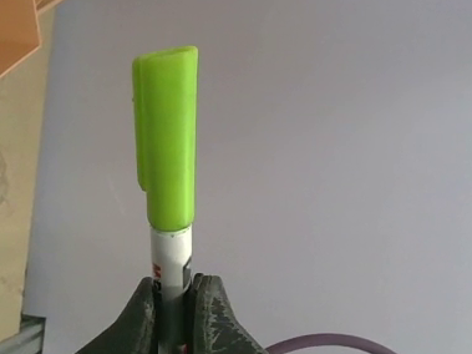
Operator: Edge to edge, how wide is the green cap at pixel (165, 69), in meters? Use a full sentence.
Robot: The green cap at pixel (165, 69) has a width of 0.012 meters.
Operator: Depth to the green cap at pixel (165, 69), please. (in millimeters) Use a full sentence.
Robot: The green cap at pixel (165, 69) sits 104 millimeters from the camera.
